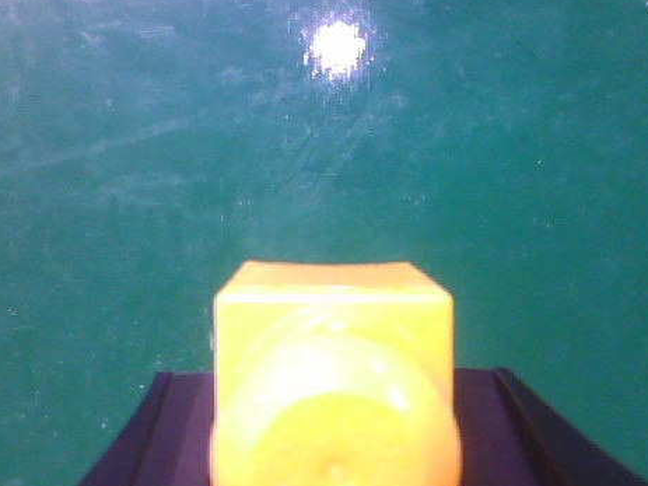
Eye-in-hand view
The spot at pixel (129, 387) vs the yellow block seen at (333, 415): is the first one nearer the camera? Write 1 for yes and 0 for no. -> 0
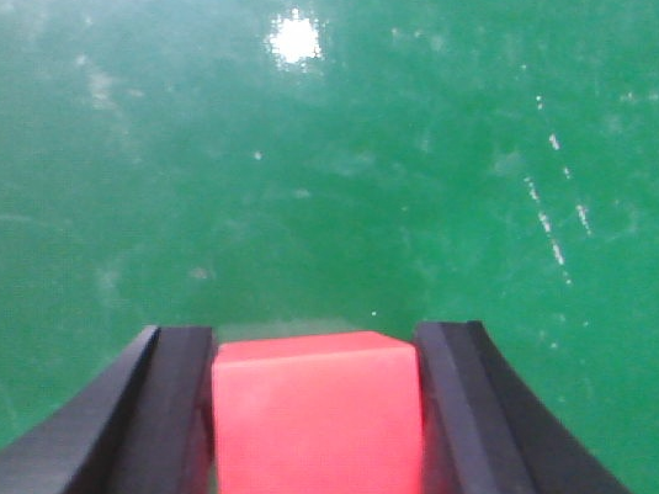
The red block seen at (314, 436) vs the spot at pixel (620, 89): is the first one nearer the camera? Write 1 for yes and 0 for no. -> 1
